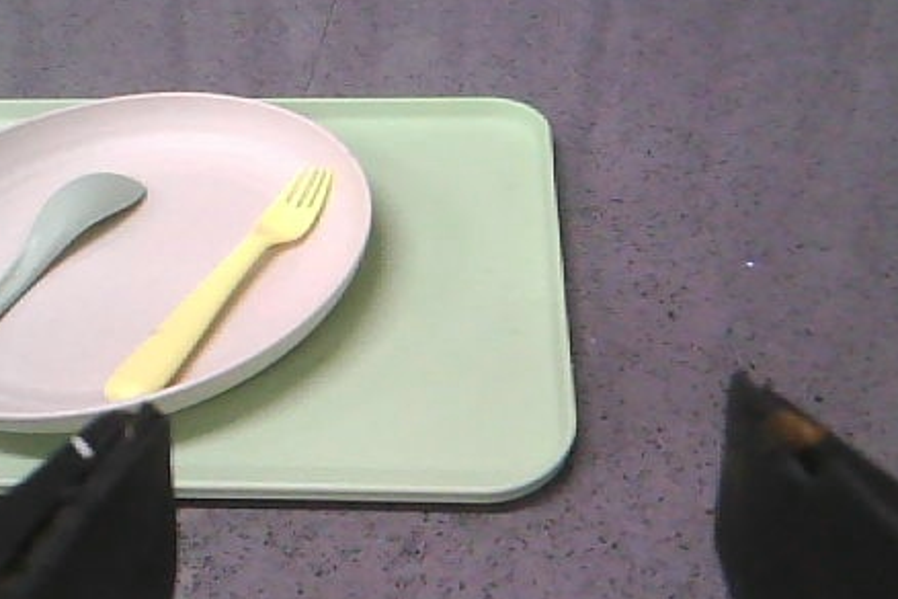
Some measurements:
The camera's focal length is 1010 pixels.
The approach-axis offset between the TCP and the grey-green spoon @ x=91, y=197 is 34.9 centimeters.
The z-distance from the camera to the plate @ x=214, y=156 is 51.7 centimeters.
To reach the plate @ x=214, y=156, the hand has to go left.
